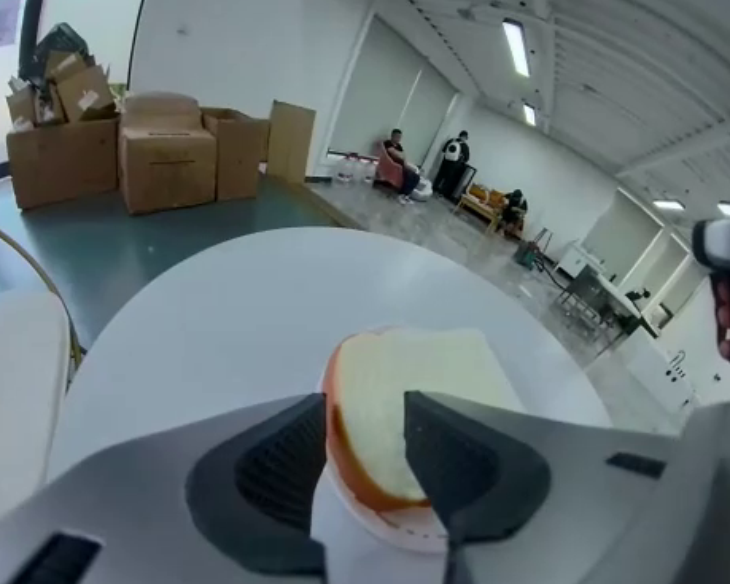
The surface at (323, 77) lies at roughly 2.202 m from the camera.
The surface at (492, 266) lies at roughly 3.346 m from the camera.
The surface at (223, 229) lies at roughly 1.266 m from the camera.
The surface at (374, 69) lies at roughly 2.608 m from the camera.
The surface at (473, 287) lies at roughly 0.342 m from the camera.
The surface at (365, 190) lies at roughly 3.671 m from the camera.
